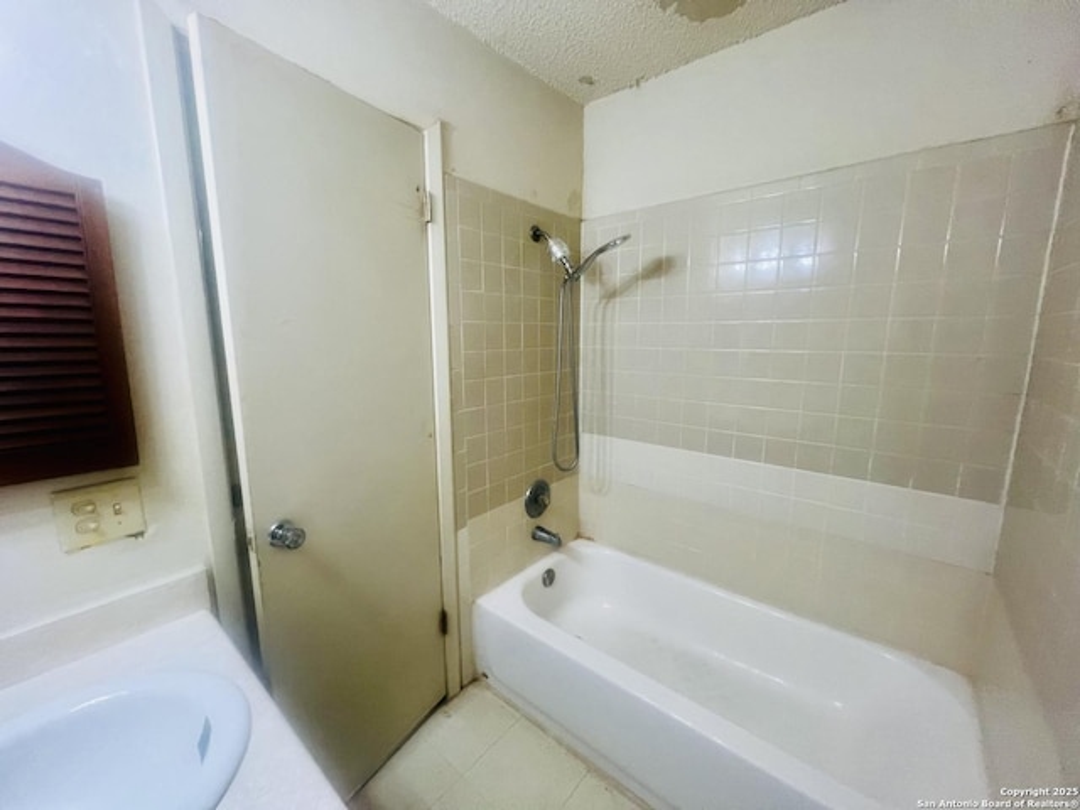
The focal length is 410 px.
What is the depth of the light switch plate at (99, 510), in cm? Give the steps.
Edges: (55, 524), (143, 504)
True span ≈ 17.1 cm
Span in the image = sqrt((143 - 55)^2 + (524 - 504)^2) = 90 px
Depth = focal length * true span / span in the image = 410 * 17.1 / 90 = 77.9 cm
